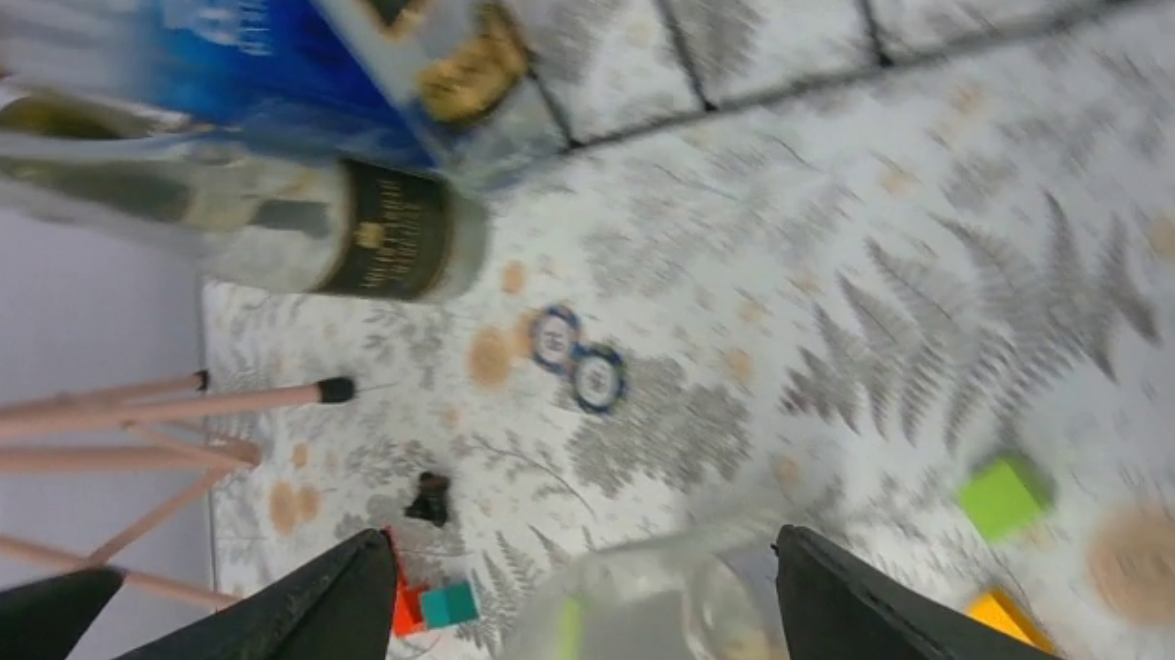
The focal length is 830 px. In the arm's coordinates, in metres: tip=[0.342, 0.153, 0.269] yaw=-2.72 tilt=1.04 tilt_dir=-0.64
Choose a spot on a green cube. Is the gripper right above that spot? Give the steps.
Green cube: pixel (1006, 493)
Where the gripper would land: (980, 472)
Error right in the image: about 0.016 m
Error up in the image: about -0.006 m
Image right, in the arm's axes = (cos(yaw), sin(yaw)) = (cos(-2.72), sin(-2.72)) = (-0.912, -0.409)
Image up, in the arm's axes = (-sin(yaw), cos(yaw)) = (0.409, -0.912)
Move = error right * image right + error up * image up = 0.016 * (-0.912, -0.409) + (-0.006) * (0.409, -0.912) = (-0.017, -0.001) m
Target = tip + move = (0.342, 0.153) + (-0.017, -0.001) = (0.325, 0.152) m
Distance to move = sqrt((-0.017)^2 + (-0.001)^2) = 0.017 m
Lined up (within 0.02 m)? 0.017 < 0.02, so yes
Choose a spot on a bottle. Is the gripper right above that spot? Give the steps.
Bottle: pixel (304, 226)
Where the gripper would land: (980, 472)
Error right in the image: about -0.289 m
Error up in the image: about 0.123 m
Image right, in the arm's axes = (cos(yaw), sin(yaw)) = (cos(-2.72), sin(-2.72)) = (-0.912, -0.409)
Image up, in the arm's axes = (-sin(yaw), cos(yaw)) = (0.409, -0.912)
Move = error right * image right + error up * image up = -0.289 * (-0.912, -0.409) + 0.123 * (0.409, -0.912) = (0.314, 0.006) m
Target = tip + move = (0.342, 0.153) + (0.314, 0.006) = (0.656, 0.159) m
Distance to move = sqrt(0.314^2 + 0.006^2) = 0.314 m
Lined up (within 0.02 m)? 0.314 >= 0.02, so no
